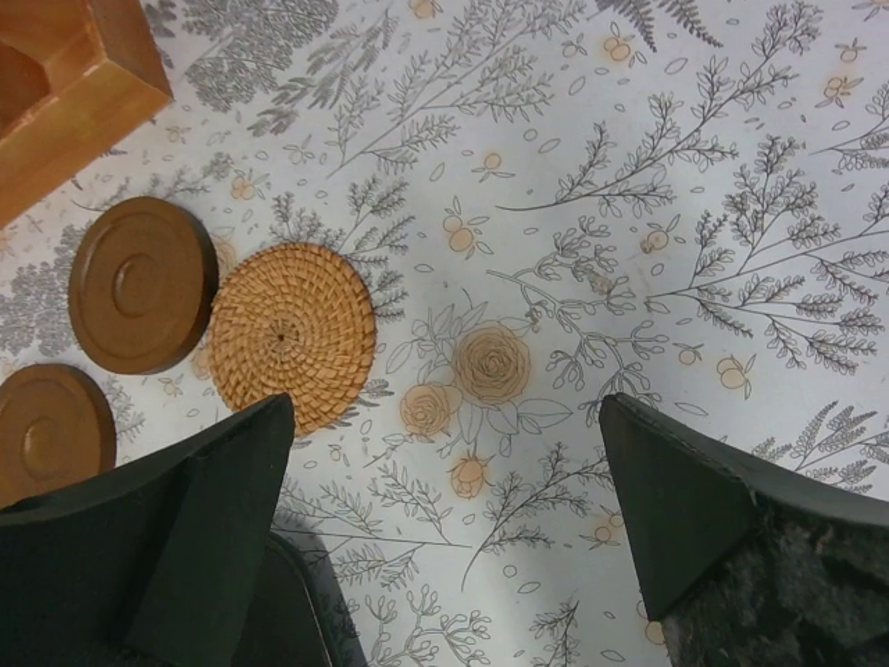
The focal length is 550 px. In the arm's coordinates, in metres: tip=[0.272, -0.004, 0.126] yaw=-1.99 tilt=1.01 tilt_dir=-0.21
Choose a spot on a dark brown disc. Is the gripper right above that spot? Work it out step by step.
Dark brown disc: pixel (143, 284)
Going straight down, the gripper lands at: (528, 401)
Error right in the picture ≈ -0.233 m
Error up in the picture ≈ 0.070 m
Picture right, in the arm's axes = (cos(yaw), sin(yaw)) = (cos(-1.99), sin(-1.99)) = (-0.407, -0.913)
Picture up, in the arm's axes = (-sin(yaw), cos(yaw)) = (0.913, -0.407)
Move = error right · picture right + error up · picture up = -0.233 · (-0.407, -0.913) + 0.070 · (0.913, -0.407) = (0.159, 0.184) m
Target = tip + move = (0.272, -0.004) + (0.159, 0.184) = (0.431, 0.180) m
Length of the move = √(0.159² + 0.184²) = 0.243 m
Lined up (within 0.02 m)? 0.243 ≥ 0.02, so no
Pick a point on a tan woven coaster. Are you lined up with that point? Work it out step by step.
Tan woven coaster: pixel (292, 323)
Going straight down, the gripper lands at: (528, 401)
Error right in the picture ≈ -0.127 m
Error up in the picture ≈ 0.043 m
Picture right, in the arm's axes = (cos(yaw), sin(yaw)) = (cos(-1.99), sin(-1.99)) = (-0.407, -0.913)
Picture up, in the arm's axes = (-sin(yaw), cos(yaw)) = (0.913, -0.407)
Move = error right · picture right + error up · picture up = -0.127 · (-0.407, -0.913) + 0.043 · (0.913, -0.407) = (0.091, 0.098) m
Target = tip + move = (0.272, -0.004) + (0.091, 0.098) = (0.363, 0.094) m
Length of the move = √(0.091² + 0.098²) = 0.134 m
Lined up (within 0.02 m)? 0.134 ≥ 0.02, so no
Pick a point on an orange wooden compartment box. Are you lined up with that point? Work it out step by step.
Orange wooden compartment box: pixel (57, 111)
Going straight down, the gripper lands at: (528, 401)
Error right in the picture ≈ -0.264 m
Error up in the picture ≈ 0.167 m
Picture right, in the arm's axes = (cos(yaw), sin(yaw)) = (cos(-1.99), sin(-1.99)) = (-0.407, -0.913)
Picture up, in the arm's axes = (-sin(yaw), cos(yaw)) = (0.913, -0.407)
Move = error right · picture right + error up · picture up = -0.264 · (-0.407, -0.913) + 0.167 · (0.913, -0.407) = (0.260, 0.173) m
Target = tip + move = (0.272, -0.004) + (0.260, 0.173) = (0.532, 0.169) m
Length of the move = √(0.260² + 0.173²) = 0.312 m
Lined up (within 0.02 m)? 0.312 ≥ 0.02, so no
